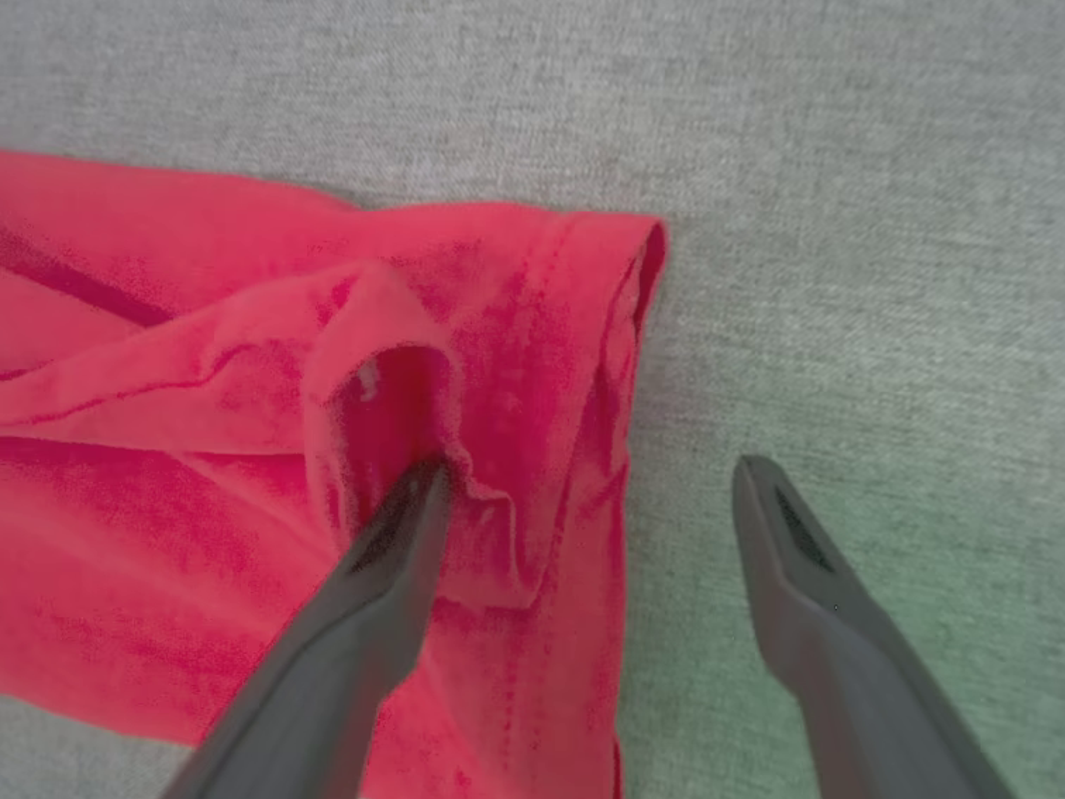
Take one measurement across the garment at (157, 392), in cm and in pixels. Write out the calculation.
Real size: about 11.8 cm
Opposite edges: (118, 729), (184, 173)
Size in pixels = sqrt((184 - 118)^2 + (729 - 173)^2) = 560 px
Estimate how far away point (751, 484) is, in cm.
9.8
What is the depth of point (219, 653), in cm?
14.0
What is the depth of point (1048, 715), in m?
0.109
